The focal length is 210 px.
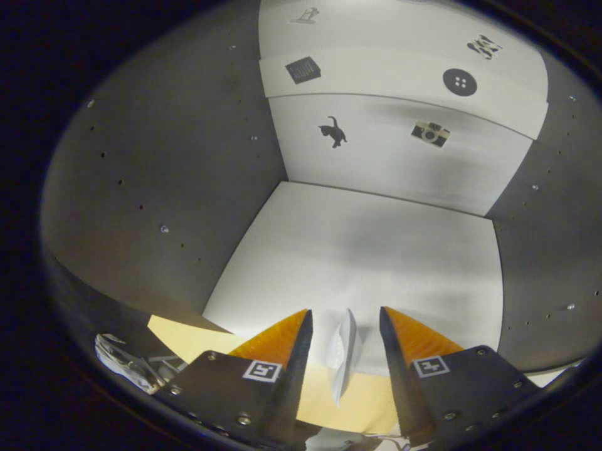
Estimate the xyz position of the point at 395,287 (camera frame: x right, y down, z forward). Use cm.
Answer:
(9.3, 7.3, 18.3)

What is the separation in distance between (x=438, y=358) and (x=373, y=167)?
0.879ft

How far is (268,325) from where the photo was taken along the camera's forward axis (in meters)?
0.184

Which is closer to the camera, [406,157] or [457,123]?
[457,123]

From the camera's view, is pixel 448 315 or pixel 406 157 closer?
pixel 448 315

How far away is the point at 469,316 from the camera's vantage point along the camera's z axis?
0.139 meters

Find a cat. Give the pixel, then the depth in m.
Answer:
(333,132), 0.244 m

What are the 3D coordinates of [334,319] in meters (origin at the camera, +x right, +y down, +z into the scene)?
(0.028, 0.103, 0.177)

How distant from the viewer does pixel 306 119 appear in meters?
0.241

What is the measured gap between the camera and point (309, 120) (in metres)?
0.240

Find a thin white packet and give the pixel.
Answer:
[343, 351]

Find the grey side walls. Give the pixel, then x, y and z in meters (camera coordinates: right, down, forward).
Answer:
[172, 187], at (-0.113, -0.037, 0.150)

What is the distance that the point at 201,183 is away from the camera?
0.594ft

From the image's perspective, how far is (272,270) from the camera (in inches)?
8.82

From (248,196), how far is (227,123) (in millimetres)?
109

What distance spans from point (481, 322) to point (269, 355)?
0.213 meters

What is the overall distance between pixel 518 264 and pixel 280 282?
0.270 m

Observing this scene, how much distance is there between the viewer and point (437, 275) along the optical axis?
179mm

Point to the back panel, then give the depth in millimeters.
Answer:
(392, 156), 236 millimeters

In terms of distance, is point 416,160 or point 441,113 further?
point 416,160

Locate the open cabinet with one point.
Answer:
[373, 251]

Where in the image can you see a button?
[459,82]

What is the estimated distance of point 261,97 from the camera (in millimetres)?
212
